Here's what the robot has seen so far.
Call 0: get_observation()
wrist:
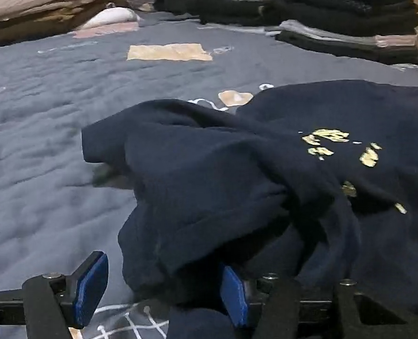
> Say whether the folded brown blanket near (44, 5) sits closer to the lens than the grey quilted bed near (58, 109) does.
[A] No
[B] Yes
A
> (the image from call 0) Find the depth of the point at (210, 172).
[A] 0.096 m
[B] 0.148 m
B
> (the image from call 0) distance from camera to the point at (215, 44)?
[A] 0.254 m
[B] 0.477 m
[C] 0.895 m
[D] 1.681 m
C
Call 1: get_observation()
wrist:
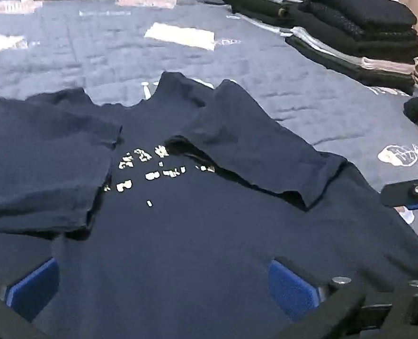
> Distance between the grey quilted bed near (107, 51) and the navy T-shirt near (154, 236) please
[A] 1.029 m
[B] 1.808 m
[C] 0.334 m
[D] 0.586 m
D
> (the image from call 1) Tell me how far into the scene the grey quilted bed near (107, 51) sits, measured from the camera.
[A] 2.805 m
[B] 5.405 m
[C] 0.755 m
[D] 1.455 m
C
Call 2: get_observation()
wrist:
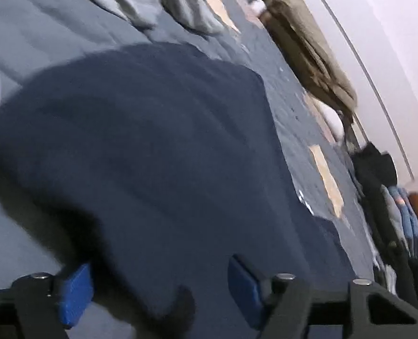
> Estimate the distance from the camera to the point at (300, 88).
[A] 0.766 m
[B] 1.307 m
B
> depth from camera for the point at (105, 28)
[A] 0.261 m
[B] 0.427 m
A
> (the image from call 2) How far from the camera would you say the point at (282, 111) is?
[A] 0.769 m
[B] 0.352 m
A
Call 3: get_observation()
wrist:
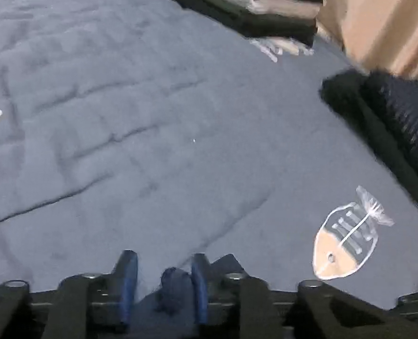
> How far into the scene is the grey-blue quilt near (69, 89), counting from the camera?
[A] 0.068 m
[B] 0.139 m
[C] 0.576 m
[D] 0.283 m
D
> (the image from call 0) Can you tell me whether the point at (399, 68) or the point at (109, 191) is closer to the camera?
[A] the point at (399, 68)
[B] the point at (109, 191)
B
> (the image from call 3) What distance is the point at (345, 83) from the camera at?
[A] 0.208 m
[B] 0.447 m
B
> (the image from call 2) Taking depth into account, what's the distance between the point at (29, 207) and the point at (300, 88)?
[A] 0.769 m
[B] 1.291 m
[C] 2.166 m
B
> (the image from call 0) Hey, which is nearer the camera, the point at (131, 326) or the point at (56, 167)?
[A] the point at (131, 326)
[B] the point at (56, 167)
A
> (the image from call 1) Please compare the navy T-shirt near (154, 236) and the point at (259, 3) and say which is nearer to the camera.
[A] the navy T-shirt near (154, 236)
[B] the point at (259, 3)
A
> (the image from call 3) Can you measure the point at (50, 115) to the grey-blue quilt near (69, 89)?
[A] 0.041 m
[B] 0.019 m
A
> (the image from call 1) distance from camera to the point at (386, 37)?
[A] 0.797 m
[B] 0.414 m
A
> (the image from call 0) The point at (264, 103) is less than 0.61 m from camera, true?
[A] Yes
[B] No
A
